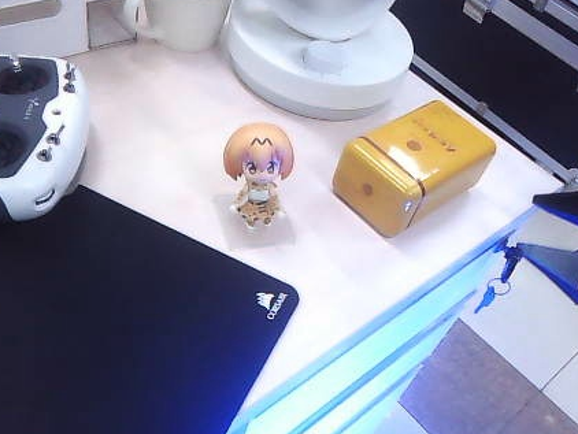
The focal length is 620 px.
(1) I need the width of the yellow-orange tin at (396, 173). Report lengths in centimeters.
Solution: 8.7 centimeters.
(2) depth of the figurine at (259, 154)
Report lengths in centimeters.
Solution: 47.1 centimeters.
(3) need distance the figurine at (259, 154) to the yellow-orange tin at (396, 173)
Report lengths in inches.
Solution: 5.2 inches.
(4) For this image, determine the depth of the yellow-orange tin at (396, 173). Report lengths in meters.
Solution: 0.534 meters.
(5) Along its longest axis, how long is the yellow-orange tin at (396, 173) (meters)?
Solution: 0.145 meters.
